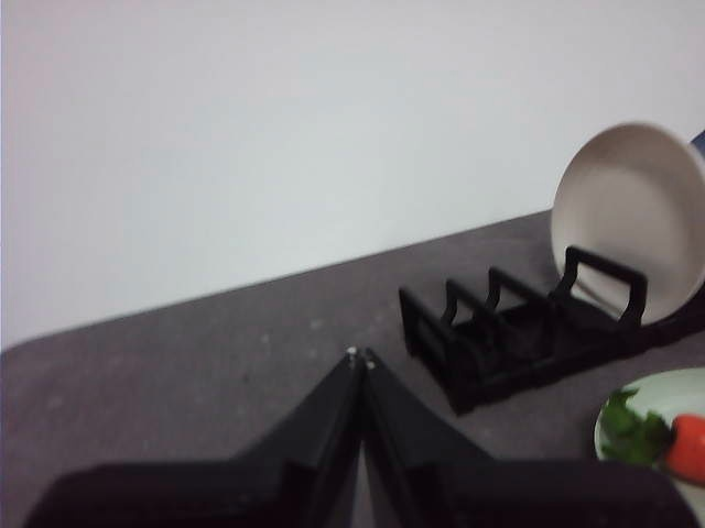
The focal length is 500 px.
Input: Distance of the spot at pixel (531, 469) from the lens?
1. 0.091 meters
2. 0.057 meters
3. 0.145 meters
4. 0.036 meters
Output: 2.
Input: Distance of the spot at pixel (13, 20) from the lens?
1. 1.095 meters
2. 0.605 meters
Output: 2.
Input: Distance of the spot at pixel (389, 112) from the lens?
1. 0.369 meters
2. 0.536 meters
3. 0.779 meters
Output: 3.
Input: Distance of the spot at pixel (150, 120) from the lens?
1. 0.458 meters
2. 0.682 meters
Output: 2.
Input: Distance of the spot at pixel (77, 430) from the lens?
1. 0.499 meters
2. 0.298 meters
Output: 1.
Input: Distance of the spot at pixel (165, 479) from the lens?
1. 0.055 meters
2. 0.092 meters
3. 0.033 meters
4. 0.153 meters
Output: 1.
